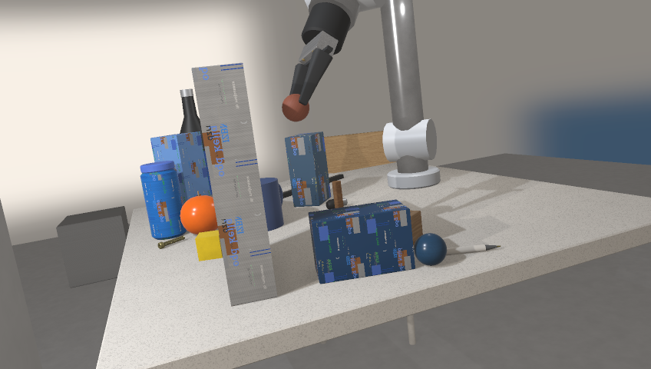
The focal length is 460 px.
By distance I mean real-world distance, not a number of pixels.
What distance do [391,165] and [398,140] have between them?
1.363 feet

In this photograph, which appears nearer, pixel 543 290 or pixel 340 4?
pixel 340 4

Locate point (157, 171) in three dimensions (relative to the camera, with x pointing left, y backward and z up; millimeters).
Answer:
(327, -902, 25)

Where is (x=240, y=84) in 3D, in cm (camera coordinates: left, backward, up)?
(9.7, -52.7, 11.3)

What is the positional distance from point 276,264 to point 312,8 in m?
0.392

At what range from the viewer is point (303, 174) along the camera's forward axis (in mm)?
1054

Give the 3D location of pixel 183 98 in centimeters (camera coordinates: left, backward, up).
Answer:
(34.1, -111.5, 20.8)

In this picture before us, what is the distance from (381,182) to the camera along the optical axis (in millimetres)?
1249

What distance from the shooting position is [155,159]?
1026 mm

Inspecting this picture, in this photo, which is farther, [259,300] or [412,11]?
[412,11]

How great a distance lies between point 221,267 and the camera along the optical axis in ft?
2.341

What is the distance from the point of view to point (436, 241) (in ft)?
1.953

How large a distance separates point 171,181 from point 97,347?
171.2 centimetres

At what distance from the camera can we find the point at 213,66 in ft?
1.698

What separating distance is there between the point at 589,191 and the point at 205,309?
747 mm

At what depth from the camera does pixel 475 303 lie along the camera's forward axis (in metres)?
2.183

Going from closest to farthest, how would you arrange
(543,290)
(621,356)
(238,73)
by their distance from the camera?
(238,73)
(621,356)
(543,290)

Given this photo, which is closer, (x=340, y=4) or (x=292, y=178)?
(x=340, y=4)

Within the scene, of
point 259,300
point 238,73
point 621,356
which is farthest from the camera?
point 621,356

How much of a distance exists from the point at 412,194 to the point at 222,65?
638 mm

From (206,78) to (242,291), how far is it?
0.833 ft

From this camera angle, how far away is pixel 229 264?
0.553m

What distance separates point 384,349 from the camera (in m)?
1.883
